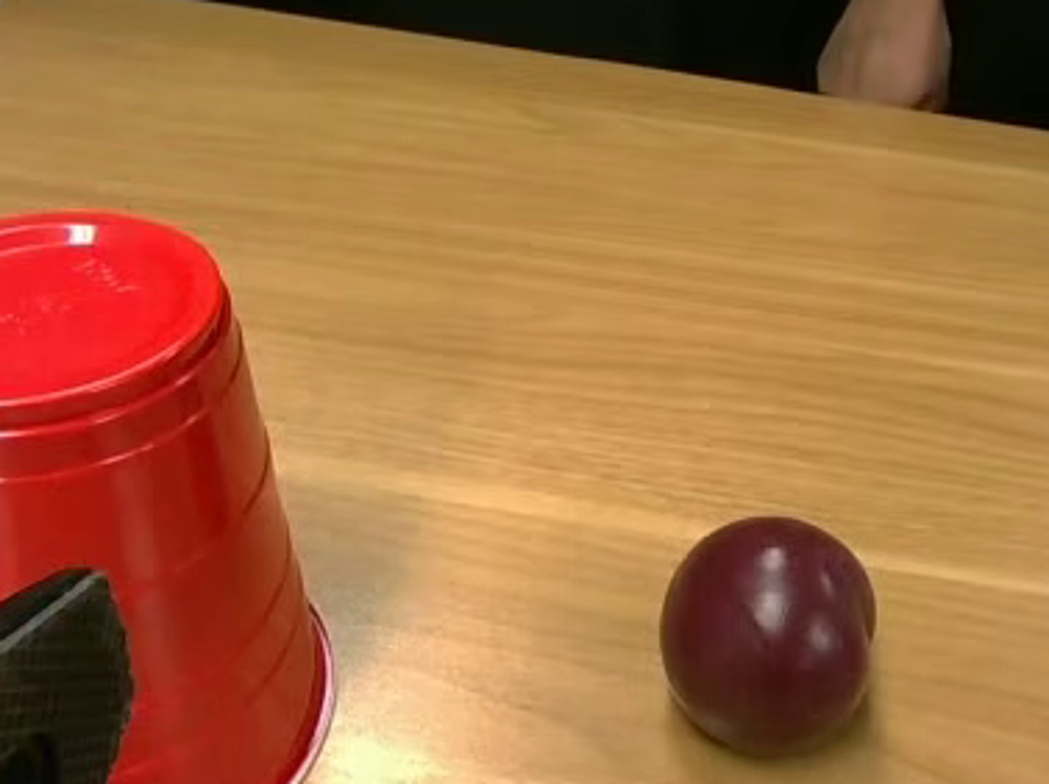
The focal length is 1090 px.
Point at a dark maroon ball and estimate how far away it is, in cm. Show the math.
Position in the image: (766, 629)
Edges: (750, 753), (782, 519)
Span in the image = √((782 − 750)² + (753 − 519)²) = 236 px
True span ≈ 5.3 cm
Distance from the camera = focal length × true span / span in the image = 1090 × 5.3 / 236 = 24.5 cm
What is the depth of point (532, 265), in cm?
42.7
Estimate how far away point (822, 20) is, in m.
0.657
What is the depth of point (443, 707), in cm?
25.7
